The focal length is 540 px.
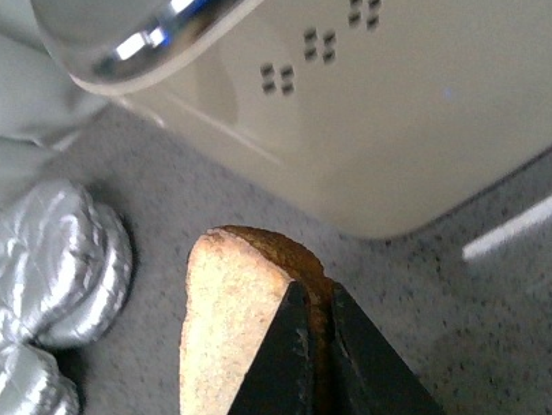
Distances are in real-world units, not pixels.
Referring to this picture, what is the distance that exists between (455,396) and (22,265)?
0.28 meters

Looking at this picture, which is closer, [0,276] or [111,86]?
[111,86]

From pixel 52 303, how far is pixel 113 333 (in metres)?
0.04

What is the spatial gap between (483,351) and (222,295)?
15.6 cm

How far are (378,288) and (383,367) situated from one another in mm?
188

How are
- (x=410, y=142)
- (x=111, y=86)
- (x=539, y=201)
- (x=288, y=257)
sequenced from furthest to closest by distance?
(x=539, y=201), (x=410, y=142), (x=111, y=86), (x=288, y=257)

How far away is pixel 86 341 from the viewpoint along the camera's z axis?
0.35 m

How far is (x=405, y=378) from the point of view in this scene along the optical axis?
76 millimetres

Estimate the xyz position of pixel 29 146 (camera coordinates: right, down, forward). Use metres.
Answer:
(-0.202, -0.050, 0.434)

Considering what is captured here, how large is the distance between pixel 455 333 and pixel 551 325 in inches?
1.46

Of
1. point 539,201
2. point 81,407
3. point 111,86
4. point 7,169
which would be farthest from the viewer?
point 7,169

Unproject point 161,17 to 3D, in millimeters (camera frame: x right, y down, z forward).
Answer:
(-25, -42, 115)

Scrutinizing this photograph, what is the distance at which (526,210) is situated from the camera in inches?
9.26

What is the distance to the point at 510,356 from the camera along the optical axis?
223mm

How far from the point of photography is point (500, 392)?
0.726ft

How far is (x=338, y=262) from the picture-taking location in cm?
27.7

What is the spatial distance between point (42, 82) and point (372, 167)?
0.31 metres

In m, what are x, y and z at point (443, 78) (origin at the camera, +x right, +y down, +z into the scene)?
(0.049, -0.038, 0.158)

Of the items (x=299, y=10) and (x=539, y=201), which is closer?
(x=299, y=10)

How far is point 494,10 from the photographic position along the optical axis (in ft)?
0.47

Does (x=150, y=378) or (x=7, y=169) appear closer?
(x=150, y=378)

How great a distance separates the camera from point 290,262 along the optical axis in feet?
0.35

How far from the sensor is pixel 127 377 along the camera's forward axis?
335 millimetres
